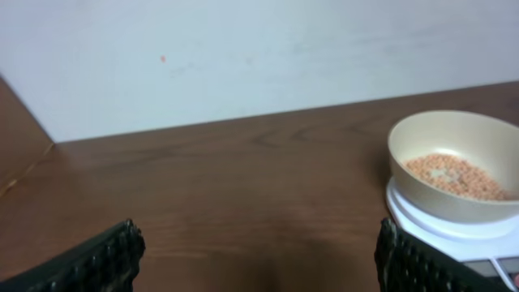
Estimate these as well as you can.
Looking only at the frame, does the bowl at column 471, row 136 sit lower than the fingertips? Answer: No.
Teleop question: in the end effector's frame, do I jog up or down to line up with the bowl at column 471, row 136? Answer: Move the gripper down.
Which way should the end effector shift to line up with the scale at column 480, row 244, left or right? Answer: Should be right.
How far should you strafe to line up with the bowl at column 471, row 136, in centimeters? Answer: Roughly 29.3cm right for the bowl at column 471, row 136.
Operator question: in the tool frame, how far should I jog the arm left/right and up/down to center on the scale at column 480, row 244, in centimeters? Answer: It's 25.1cm right and 16.0cm down.
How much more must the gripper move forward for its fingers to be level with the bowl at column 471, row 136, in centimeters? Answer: Something like 26.2cm.
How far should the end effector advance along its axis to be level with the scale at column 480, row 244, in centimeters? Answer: 14.9cm in the pointing direction.
